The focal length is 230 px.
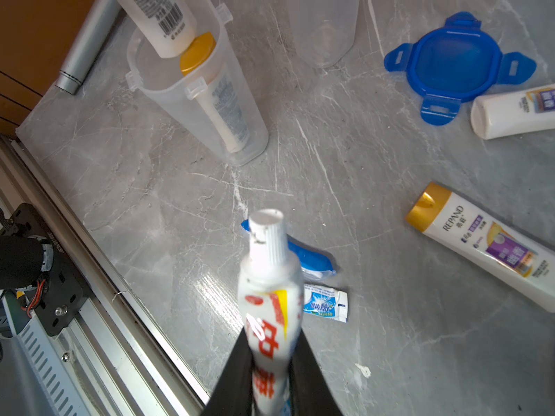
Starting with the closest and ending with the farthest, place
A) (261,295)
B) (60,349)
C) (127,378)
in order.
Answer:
(261,295) → (127,378) → (60,349)

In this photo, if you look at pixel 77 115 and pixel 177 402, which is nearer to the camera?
pixel 177 402

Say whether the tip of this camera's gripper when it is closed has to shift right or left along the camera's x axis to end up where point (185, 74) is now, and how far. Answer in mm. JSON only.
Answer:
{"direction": "left", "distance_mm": 63}

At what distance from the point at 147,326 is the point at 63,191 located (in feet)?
0.795

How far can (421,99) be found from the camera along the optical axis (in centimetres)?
25.6

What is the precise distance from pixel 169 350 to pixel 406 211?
290 millimetres

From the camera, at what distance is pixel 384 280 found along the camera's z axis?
227 mm

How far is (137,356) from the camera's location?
266mm

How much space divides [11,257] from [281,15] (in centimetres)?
45.3

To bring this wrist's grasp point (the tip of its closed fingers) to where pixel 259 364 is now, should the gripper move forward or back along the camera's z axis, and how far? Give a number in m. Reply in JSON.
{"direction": "back", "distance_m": 0.019}

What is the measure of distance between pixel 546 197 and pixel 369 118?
0.547ft

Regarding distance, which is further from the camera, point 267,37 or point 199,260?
point 267,37

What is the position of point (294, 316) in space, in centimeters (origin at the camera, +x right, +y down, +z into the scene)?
(0.5, 3.1, 7.3)

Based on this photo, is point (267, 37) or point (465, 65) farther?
point (267, 37)

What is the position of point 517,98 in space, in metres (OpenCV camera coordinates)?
(0.210, -0.090, 0.209)

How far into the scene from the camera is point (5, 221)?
33.4 cm

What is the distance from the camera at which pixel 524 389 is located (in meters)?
0.191

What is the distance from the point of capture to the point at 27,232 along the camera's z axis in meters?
0.333

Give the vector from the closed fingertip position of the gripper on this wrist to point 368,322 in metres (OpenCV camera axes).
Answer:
(0.086, 0.051, 0.126)

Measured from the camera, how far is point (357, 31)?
0.955ft

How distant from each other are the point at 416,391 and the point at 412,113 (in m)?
0.246

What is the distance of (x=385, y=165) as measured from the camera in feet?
0.817

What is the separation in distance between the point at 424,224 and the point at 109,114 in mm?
449

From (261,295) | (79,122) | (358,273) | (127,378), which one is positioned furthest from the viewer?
(79,122)

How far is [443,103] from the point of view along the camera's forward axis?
24.6cm

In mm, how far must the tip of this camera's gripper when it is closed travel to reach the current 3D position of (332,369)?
163

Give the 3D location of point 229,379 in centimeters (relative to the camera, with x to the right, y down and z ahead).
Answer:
(-1.4, 4.5, 6.7)
